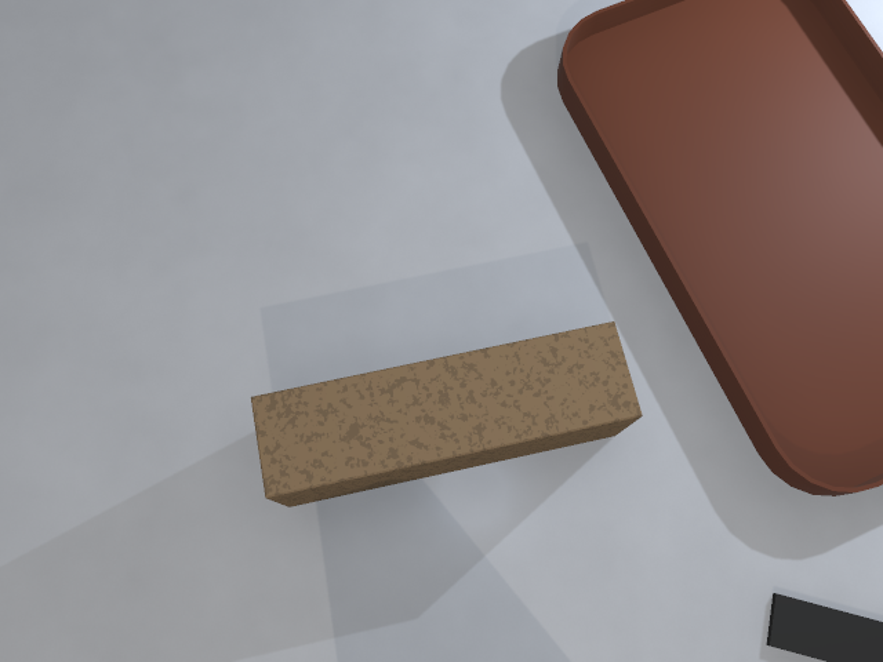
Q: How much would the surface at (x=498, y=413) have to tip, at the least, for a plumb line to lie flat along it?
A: 90°
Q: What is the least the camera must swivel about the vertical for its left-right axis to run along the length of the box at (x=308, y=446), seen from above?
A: 12°
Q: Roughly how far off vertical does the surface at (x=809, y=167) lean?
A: 90°
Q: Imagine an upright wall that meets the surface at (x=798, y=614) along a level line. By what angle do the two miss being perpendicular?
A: 0°
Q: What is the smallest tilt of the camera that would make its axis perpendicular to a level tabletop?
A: 17°
